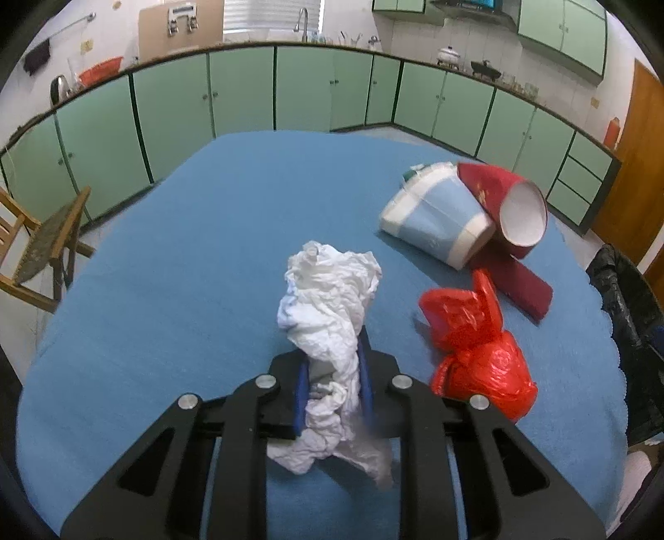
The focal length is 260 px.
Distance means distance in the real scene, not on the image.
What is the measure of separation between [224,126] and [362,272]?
160.9 centimetres

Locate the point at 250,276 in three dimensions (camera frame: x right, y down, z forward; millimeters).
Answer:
(-58, 3, 169)

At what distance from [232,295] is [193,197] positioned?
0.149 meters

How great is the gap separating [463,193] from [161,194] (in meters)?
0.316

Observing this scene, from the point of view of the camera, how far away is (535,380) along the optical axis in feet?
0.404

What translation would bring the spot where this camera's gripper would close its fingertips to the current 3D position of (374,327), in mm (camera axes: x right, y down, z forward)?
(24, -1, 19)

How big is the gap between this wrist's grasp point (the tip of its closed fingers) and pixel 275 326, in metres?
0.037

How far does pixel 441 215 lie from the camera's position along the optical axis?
0.577ft

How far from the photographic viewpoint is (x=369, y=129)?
2120mm

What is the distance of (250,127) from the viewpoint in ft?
4.573

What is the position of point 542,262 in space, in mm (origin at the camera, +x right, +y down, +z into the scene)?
(225, -10, 208)

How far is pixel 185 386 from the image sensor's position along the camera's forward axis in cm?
11.2

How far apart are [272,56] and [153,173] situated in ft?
3.323

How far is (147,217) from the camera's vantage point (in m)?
0.210

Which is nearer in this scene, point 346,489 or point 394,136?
point 346,489

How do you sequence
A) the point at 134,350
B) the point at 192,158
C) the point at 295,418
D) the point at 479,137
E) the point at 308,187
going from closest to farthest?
1. the point at 295,418
2. the point at 134,350
3. the point at 308,187
4. the point at 192,158
5. the point at 479,137

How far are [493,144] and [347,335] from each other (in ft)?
7.662

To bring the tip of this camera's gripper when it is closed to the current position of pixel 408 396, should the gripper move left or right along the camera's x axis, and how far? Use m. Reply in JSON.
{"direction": "right", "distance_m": 0.022}

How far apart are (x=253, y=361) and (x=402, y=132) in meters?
2.630

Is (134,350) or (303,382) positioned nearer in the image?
(303,382)

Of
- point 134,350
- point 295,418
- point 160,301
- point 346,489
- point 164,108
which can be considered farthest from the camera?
point 164,108

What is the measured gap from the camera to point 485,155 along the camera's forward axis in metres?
1.765

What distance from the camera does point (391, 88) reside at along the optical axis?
195.4 cm

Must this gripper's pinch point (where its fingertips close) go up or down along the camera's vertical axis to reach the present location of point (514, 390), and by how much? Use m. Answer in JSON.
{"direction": "down", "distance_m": 0.019}

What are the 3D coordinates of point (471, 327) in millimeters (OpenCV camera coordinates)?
(74, 30, 120)

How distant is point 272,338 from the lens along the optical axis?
0.140m
